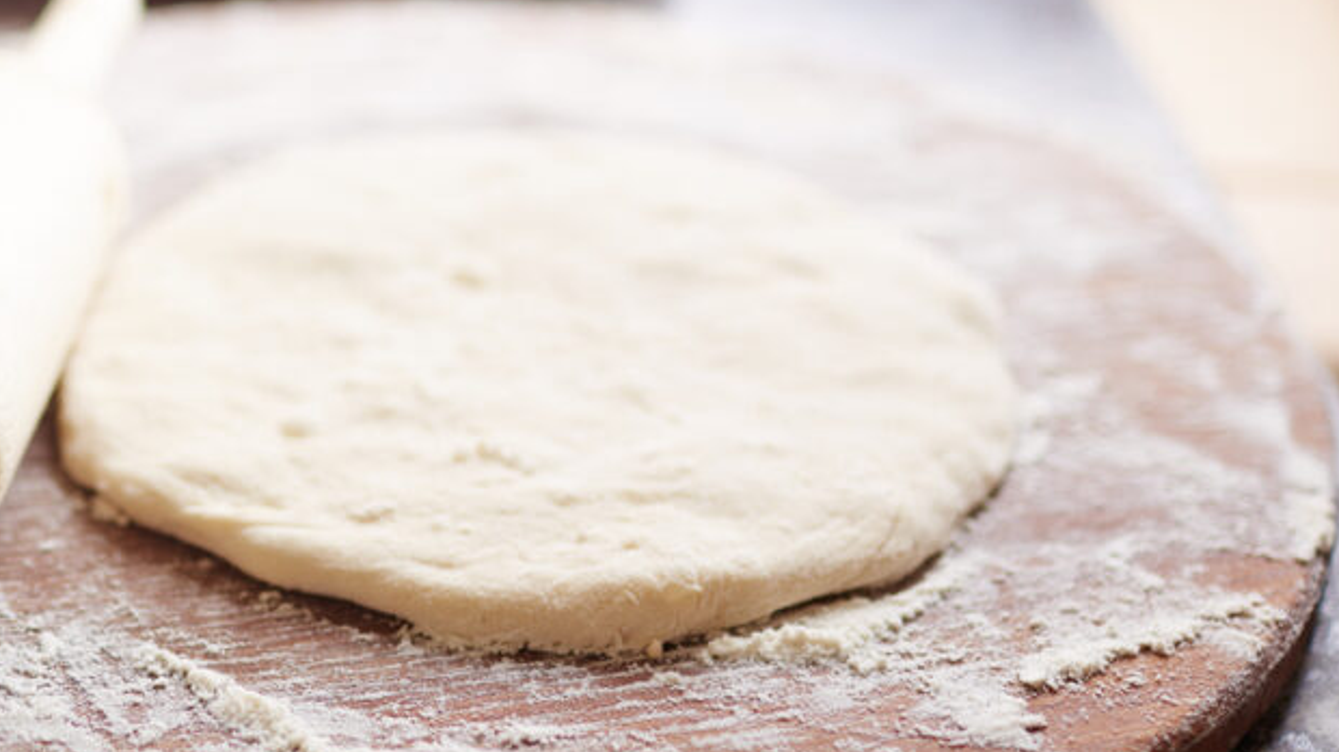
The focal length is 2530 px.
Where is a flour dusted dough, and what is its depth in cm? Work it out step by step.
Pixel: (536, 390)
Edges: (74, 361), (1013, 409)
Span in the image = √((1013 − 74)² + (409 − 361)²) = 940 px
Real span ≈ 23.4 cm
Distance from the camera = focal length × real span / span in the image = 2530 × 23.4 / 940 = 63.0 cm
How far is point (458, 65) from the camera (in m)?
0.813
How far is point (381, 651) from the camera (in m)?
0.557
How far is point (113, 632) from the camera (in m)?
0.562
